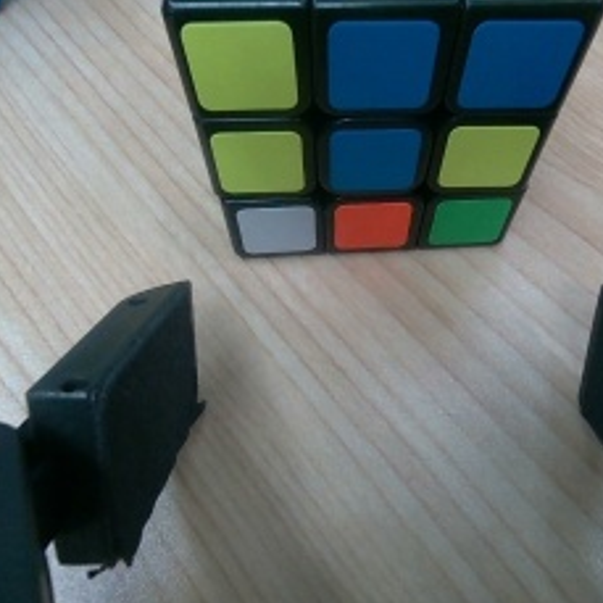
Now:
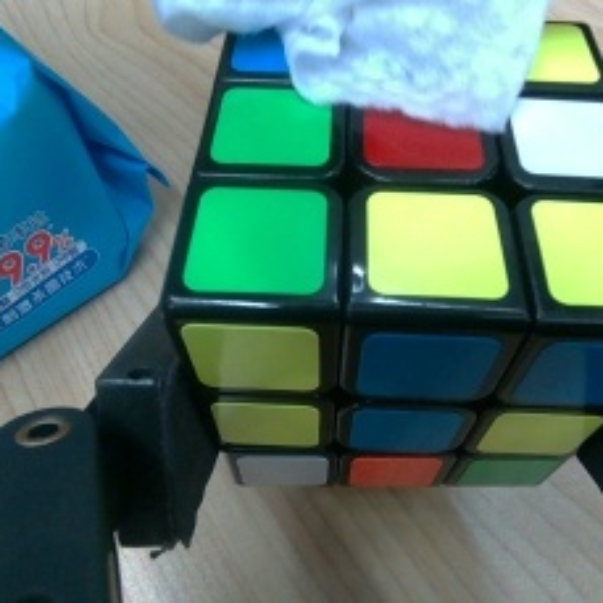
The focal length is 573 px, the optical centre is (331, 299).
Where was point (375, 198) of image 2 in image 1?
out of view
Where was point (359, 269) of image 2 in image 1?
out of view
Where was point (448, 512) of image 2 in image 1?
hidden
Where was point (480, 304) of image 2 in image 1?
moved
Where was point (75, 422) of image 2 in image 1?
on the gripper
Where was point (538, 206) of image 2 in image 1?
out of view
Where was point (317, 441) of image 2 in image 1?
on the gripper
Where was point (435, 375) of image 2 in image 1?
on the gripper
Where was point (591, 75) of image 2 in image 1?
out of view
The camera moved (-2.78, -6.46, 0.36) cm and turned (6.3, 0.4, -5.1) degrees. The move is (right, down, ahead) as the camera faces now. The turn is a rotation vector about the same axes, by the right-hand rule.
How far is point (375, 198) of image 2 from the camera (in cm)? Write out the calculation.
Same point in image 1: out of view, so can't triangulate
Estimated depth: about 5.9 cm
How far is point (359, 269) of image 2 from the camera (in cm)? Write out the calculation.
Same point in image 1: out of view, so can't triangulate
Estimated depth: about 5.3 cm
